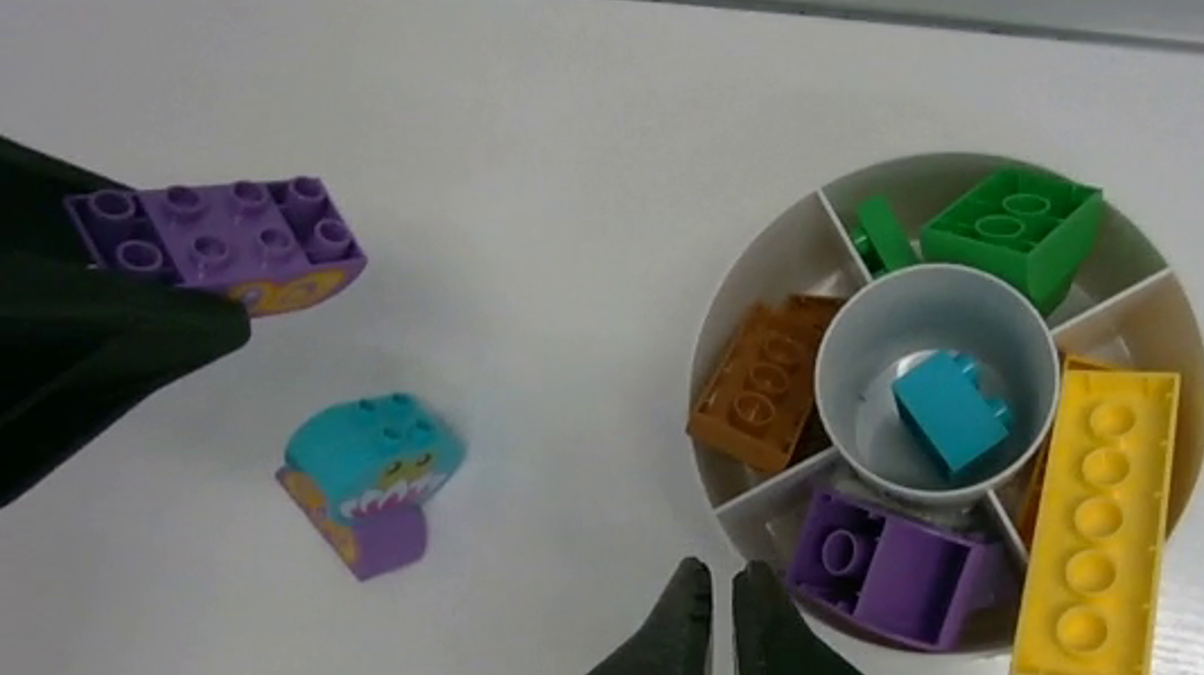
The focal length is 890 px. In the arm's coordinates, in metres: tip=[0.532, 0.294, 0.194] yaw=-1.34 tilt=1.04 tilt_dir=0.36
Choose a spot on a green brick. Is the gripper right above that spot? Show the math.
Green brick: pixel (1010, 226)
Where the gripper would land: (837, 586)
Offset right in the image ≈ 0.063 m
Offset up in the image ≈ 0.096 m
Image right, in the arm's axes = (cos(yaw), sin(yaw)) = (cos(-1.34), sin(-1.34)) = (0.229, -0.973)
Image up, in the arm's axes = (-sin(yaw), cos(yaw)) = (0.973, 0.229)
Move = offset right × image right + offset up × image up = 0.063 × (0.229, -0.973) + 0.096 × (0.973, 0.229) = (0.108, -0.039) m
New position = tip + move = (0.532, 0.294) + (0.108, -0.039) = (0.640, 0.255) m
Length of the move = √(0.108² + (-0.039)²) = 0.115 m
Lined up (within 0.02 m)? 0.115 ≥ 0.02, so no
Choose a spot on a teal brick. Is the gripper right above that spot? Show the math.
Teal brick: pixel (949, 407)
Where the gripper would land: (837, 586)
Offset right in the image ≈ 0.043 m
Offset up in the image ≈ 0.049 m
Image right, in the arm's axes = (cos(yaw), sin(yaw)) = (cos(-1.34), sin(-1.34)) = (0.229, -0.973)
Image up, in the arm's axes = (-sin(yaw), cos(yaw)) = (0.973, 0.229)
Move = offset right × image right + offset up × image up = 0.043 × (0.229, -0.973) + 0.049 × (0.973, 0.229) = (0.058, -0.031) m
New position = tip + move = (0.532, 0.294) + (0.058, -0.031) = (0.590, 0.263) m
Length of the move = √(0.058² + (-0.031)²) = 0.066 m
Lined up (within 0.02 m)? 0.066 ≥ 0.02, so no
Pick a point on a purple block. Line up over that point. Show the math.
Purple block: pixel (893, 567)
Where the gripper would land: (837, 586)
Offset right in the image ≈ 0.026 m
Offset up in the image ≈ 0.003 m
Image right, in the arm's axes = (cos(yaw), sin(yaw)) = (cos(-1.34), sin(-1.34)) = (0.229, -0.973)
Image up, in the arm's axes = (-sin(yaw), cos(yaw)) = (0.973, 0.229)
Move = offset right × image right + offset up × image up = 0.026 × (0.229, -0.973) + 0.003 × (0.973, 0.229) = (0.009, -0.025) m
New position = tip + move = (0.532, 0.294) + (0.009, -0.025) = (0.541, 0.269) m
Length of the move = √(0.009² + (-0.025)²) = 0.027 m
Lined up before moving (within 0.02 m)? 0.027 ≥ 0.02, so no
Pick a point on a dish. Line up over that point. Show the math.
Dish: pixel (735, 301)
Where the gripper would land: (837, 586)
Offset right in the image ≈ -0.019 m
Offset up in the image ≈ 0.087 m
Image right, in the arm's axes = (cos(yaw), sin(yaw)) = (cos(-1.34), sin(-1.34)) = (0.229, -0.973)
Image up, in the arm's axes = (-sin(yaw), cos(yaw)) = (0.973, 0.229)
Move = offset right × image right + offset up × image up = -0.019 × (0.229, -0.973) + 0.087 × (0.973, 0.229) = (0.080, 0.038) m
New position = tip + move = (0.532, 0.294) + (0.080, 0.038) = (0.612, 0.332) m
Length of the move = √(0.080² + 0.038²) = 0.089 m
Lined up before moving (within 0.02 m)? 0.089 ≥ 0.02, so no
